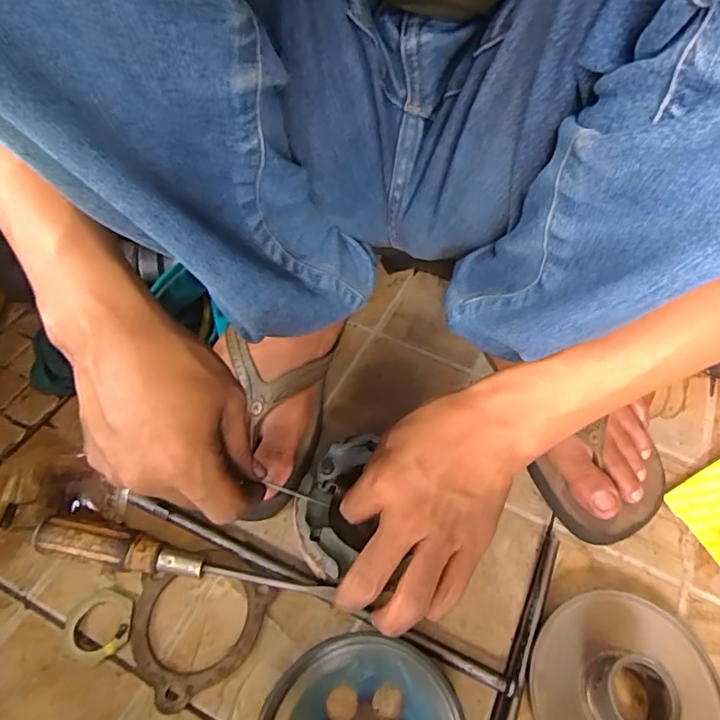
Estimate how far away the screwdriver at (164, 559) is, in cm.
34.4
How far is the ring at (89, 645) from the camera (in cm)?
33.2
